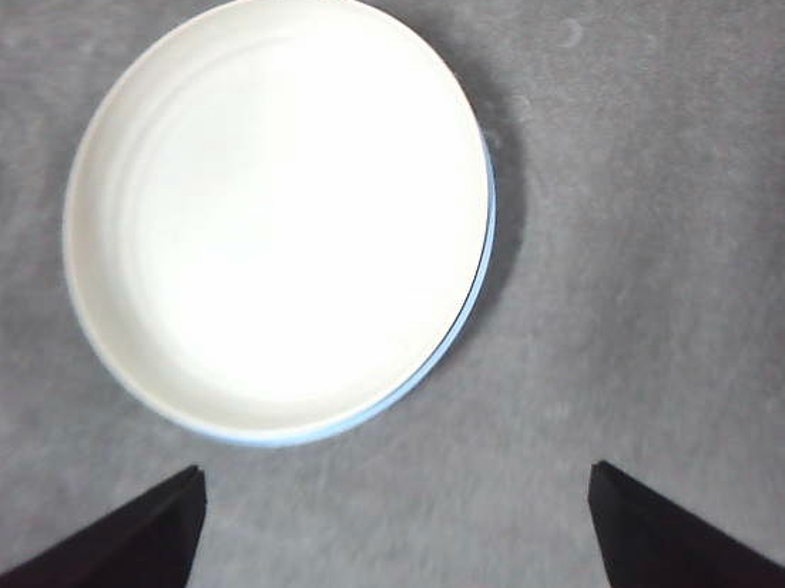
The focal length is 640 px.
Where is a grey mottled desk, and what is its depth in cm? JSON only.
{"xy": [671, 275], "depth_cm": 27.3}
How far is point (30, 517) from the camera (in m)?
0.33
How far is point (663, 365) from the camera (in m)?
0.27
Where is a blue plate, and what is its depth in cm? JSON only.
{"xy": [477, 285], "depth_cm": 27.0}
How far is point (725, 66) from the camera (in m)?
0.28
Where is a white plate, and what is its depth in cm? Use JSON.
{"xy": [274, 221], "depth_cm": 32.0}
